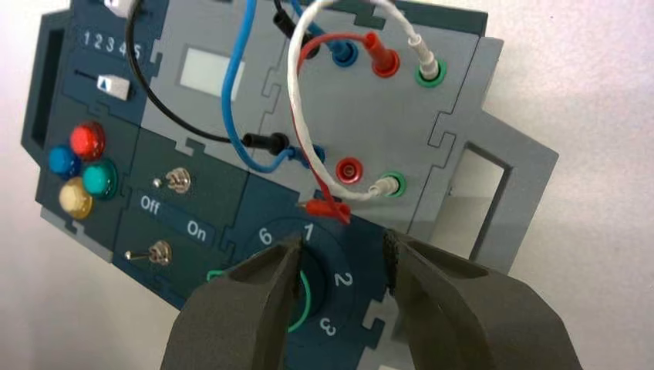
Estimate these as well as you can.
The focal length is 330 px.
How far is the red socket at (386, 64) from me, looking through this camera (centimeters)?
15.5 cm
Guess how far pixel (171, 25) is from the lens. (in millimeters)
219 mm
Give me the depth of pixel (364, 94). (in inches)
6.6 in
